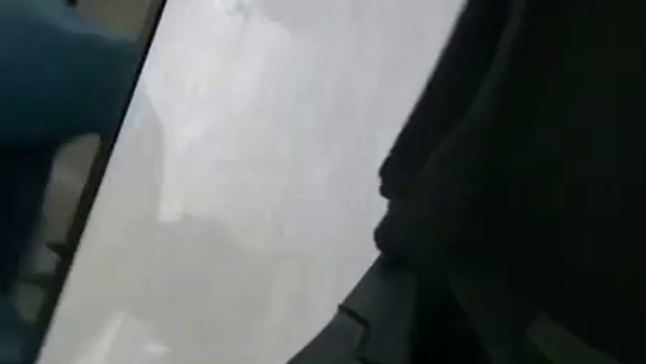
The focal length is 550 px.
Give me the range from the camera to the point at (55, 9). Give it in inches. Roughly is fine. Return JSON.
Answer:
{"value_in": 30}
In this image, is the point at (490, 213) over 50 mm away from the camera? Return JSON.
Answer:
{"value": true}
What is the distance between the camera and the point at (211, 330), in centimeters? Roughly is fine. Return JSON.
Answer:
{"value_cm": 14}
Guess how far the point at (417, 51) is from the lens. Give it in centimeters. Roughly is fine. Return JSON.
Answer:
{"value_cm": 14}
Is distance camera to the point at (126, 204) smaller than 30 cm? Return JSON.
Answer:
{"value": true}
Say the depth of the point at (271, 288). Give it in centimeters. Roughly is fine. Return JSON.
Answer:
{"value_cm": 14}
